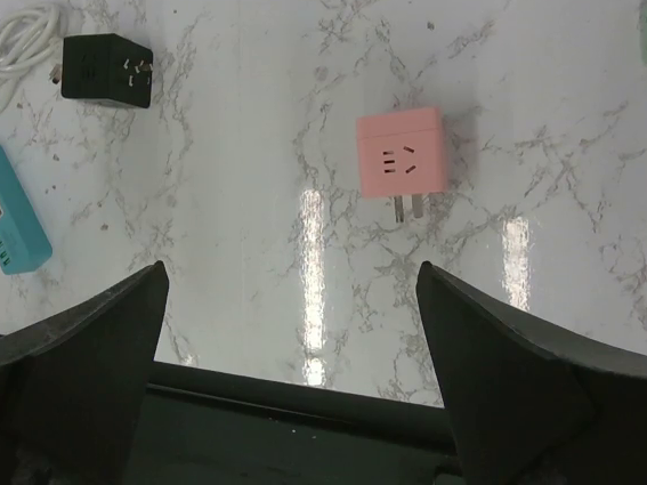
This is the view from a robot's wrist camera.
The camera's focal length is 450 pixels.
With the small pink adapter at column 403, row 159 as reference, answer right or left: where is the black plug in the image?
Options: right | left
left

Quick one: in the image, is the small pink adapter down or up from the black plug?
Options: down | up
down

